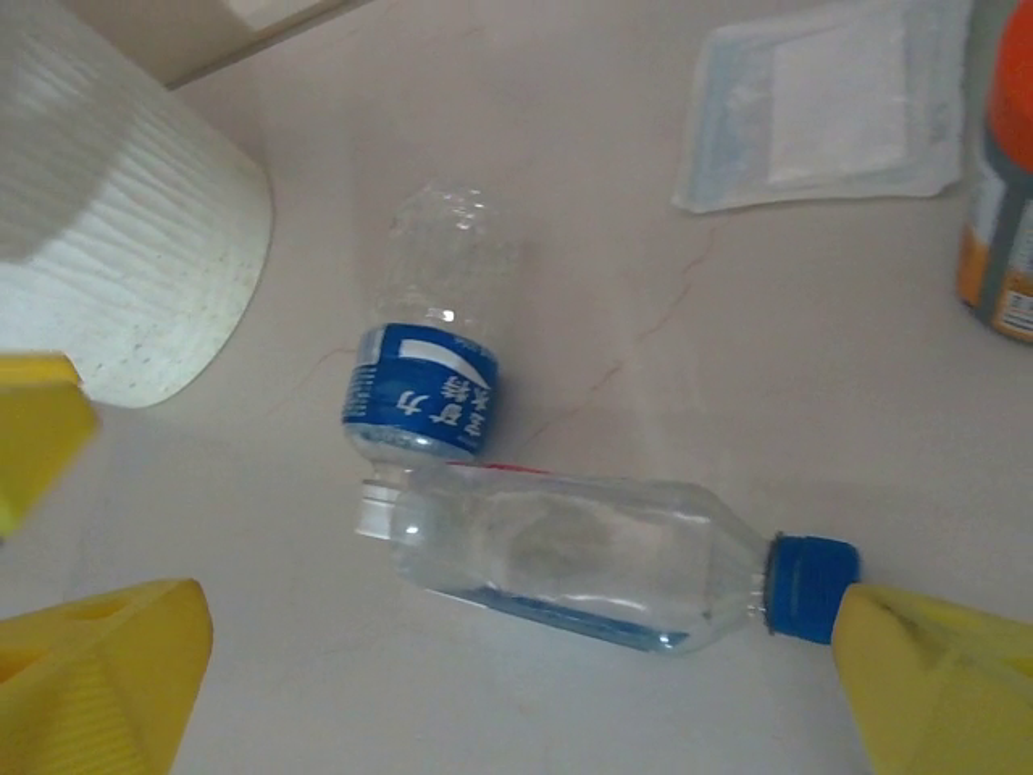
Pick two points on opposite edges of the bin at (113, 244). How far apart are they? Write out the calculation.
Actual size ≈ 22.5 cm
Edges: (135, 67), (135, 407)
Size in pixels = 407 - 67 = 340 px
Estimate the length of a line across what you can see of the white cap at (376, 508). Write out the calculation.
Actual size ≈ 2.2 cm
Edges: (370, 537), (381, 485)
Size in pixels = sqrt((381 - 370)^2 + (537 - 485)^2) = 53 px
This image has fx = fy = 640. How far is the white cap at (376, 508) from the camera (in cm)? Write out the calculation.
Depth = focal length * actual size / size in pixels = 640 * 2.2 / 53 = 26.6 cm
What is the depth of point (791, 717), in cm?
20.5
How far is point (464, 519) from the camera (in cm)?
23.4
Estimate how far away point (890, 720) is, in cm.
8.2
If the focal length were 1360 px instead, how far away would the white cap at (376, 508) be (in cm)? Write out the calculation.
Depth = focal length * actual size / size in pixels = 1360 * 2.2 / 53 = 56.5 cm
